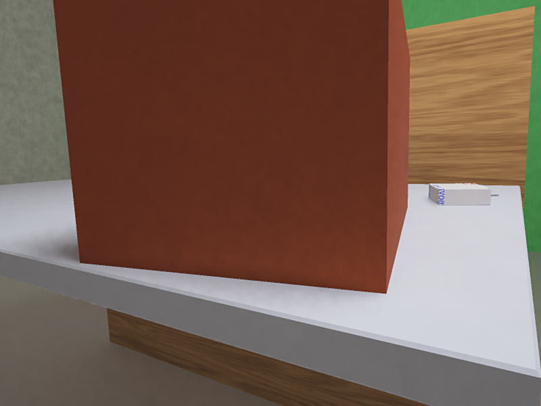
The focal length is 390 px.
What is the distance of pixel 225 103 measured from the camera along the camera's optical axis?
26.8 cm

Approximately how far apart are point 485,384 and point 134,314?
23.4cm

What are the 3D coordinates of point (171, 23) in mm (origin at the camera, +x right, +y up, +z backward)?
(-71, 128, -275)

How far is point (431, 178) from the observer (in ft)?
3.229

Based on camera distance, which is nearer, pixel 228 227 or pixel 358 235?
pixel 358 235

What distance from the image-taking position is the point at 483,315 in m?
0.210

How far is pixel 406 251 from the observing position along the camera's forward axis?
13.53 inches

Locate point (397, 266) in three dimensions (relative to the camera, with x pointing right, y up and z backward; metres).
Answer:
(0.099, -0.049, -0.302)

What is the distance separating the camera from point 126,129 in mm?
302

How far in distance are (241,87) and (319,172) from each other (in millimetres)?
79

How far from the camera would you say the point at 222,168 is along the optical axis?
0.276 meters

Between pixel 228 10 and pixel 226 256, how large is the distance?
171 millimetres

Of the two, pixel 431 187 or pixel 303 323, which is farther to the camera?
pixel 431 187

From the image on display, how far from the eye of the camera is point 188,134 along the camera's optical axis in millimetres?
283

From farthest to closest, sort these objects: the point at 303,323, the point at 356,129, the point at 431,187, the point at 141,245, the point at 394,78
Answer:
the point at 431,187
the point at 141,245
the point at 394,78
the point at 356,129
the point at 303,323

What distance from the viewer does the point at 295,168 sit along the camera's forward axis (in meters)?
0.256

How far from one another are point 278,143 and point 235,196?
50 mm

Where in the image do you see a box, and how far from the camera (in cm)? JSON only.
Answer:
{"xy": [460, 194], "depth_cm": 59.0}
